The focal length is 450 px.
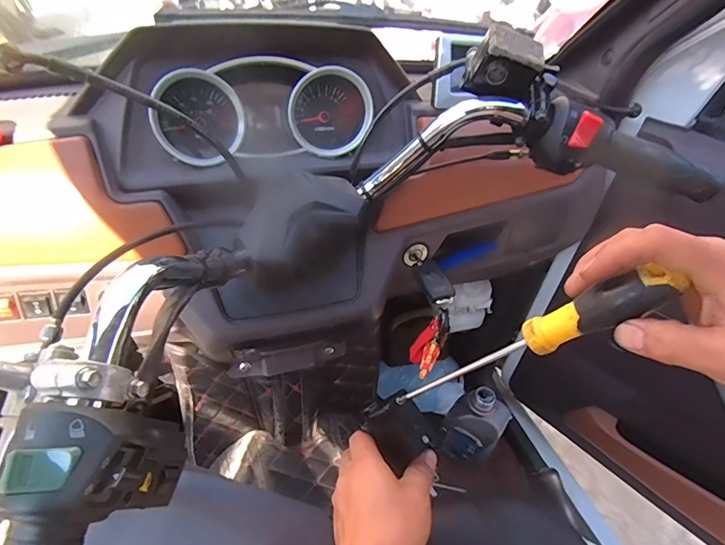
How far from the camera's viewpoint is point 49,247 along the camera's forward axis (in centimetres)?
43.2

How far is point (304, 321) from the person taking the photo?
1.665 feet

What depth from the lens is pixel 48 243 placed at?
1.415 feet

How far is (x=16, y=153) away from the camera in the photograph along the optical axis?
419 millimetres

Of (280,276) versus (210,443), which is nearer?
(280,276)

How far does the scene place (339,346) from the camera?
682 mm

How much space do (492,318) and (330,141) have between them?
0.624m

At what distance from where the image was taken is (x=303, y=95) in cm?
51.3

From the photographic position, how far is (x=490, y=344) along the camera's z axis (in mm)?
1024

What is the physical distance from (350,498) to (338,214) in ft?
0.843

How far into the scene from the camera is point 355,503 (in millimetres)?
375

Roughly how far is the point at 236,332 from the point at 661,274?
389 mm

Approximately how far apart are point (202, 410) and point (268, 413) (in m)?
0.100

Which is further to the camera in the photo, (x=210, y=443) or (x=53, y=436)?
(x=210, y=443)

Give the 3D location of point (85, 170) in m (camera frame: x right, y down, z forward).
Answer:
(-0.262, -0.096, 0.424)

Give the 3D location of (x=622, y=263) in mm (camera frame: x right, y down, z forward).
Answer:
(157, -5, 271)

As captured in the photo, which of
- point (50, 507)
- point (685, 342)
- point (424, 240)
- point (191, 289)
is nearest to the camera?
point (50, 507)

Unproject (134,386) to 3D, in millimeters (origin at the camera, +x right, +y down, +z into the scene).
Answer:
(-131, 65, 259)

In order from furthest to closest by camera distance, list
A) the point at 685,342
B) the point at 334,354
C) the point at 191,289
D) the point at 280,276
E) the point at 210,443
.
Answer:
the point at 210,443 → the point at 334,354 → the point at 280,276 → the point at 191,289 → the point at 685,342

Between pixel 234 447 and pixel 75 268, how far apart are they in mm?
445

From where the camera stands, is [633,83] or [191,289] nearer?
[191,289]

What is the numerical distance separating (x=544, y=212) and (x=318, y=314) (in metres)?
0.334

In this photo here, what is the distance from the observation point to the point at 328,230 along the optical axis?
43.9 cm
